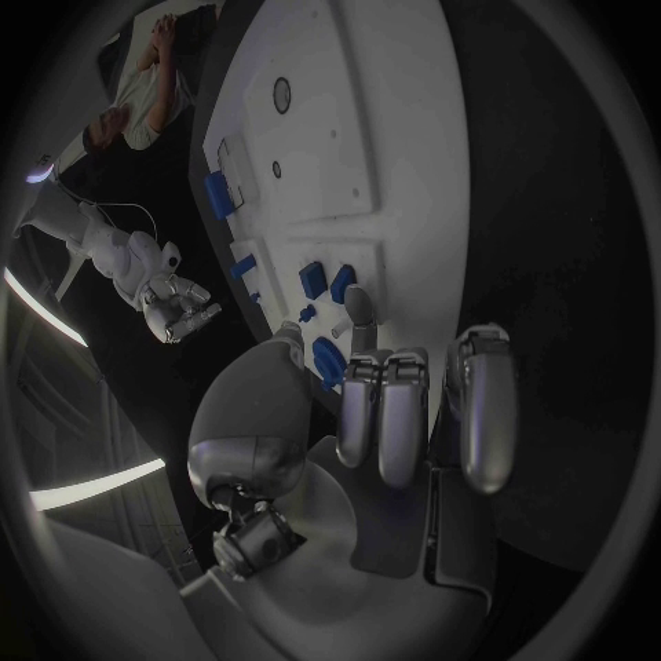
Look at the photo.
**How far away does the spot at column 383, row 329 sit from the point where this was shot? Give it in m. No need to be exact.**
The spot at column 383, row 329 sits about 0.15 meters away.

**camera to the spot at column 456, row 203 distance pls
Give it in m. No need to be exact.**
0.07 meters from the camera.

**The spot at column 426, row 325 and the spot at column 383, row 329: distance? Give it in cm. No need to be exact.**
It comes to 4 centimeters.

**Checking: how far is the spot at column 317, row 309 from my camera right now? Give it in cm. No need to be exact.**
Its depth is about 21 centimeters.

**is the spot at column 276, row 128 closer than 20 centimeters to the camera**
yes

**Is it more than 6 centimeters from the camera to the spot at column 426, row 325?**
yes

